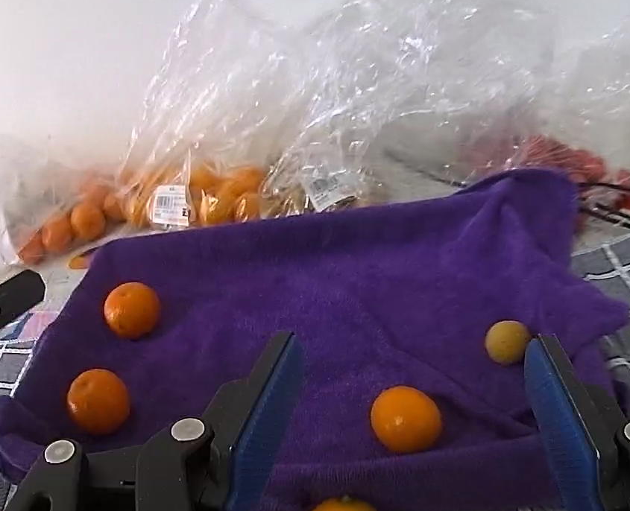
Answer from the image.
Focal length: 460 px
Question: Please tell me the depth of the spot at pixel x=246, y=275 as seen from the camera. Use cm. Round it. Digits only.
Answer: 35

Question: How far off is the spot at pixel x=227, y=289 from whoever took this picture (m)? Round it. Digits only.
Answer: 0.34

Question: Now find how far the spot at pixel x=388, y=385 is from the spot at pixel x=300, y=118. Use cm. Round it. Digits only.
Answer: 25

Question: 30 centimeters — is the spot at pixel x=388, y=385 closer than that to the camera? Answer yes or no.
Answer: yes

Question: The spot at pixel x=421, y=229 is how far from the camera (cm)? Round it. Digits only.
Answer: 33

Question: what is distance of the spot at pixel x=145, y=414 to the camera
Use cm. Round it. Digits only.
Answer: 26

